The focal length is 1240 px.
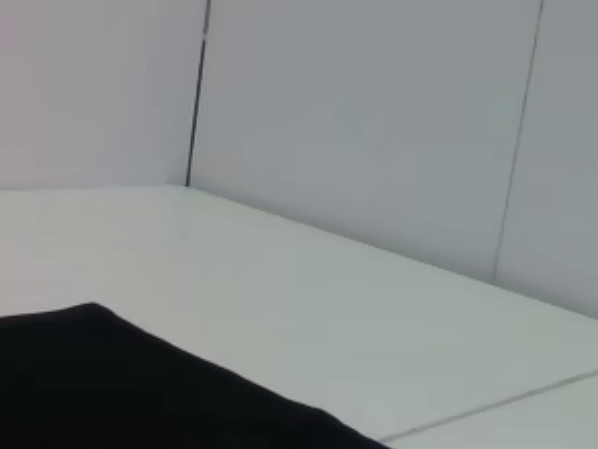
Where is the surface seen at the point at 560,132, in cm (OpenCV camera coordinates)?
(21.8, -7.8, 103.1)

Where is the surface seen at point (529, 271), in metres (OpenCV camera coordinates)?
(0.199, 0.041, 1.063)

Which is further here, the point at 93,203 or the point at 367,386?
the point at 93,203

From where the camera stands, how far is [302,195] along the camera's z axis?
1219mm

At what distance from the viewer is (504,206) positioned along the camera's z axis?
1.075 metres

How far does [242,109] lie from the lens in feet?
4.118

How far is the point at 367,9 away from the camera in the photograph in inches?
45.18

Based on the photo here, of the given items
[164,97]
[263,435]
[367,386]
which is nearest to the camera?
[263,435]

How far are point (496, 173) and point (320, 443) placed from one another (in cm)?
48.1

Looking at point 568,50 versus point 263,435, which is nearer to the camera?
point 263,435

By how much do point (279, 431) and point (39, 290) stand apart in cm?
27.5

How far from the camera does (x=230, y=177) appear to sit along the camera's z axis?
4.179 feet

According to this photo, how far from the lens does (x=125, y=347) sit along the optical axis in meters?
0.762

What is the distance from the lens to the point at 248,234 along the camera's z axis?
1135 mm

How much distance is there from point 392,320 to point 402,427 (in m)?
0.216

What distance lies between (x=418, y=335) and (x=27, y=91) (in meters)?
0.455

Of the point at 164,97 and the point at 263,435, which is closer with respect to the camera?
the point at 263,435

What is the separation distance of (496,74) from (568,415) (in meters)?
0.384

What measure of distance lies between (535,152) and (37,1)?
45.5 cm

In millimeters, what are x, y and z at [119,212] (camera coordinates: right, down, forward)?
(-160, -11, 1140)

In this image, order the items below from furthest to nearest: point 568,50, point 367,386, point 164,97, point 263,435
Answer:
point 164,97 → point 568,50 → point 367,386 → point 263,435

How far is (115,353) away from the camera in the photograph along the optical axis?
74.8 centimetres

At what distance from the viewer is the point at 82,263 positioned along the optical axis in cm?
95.8
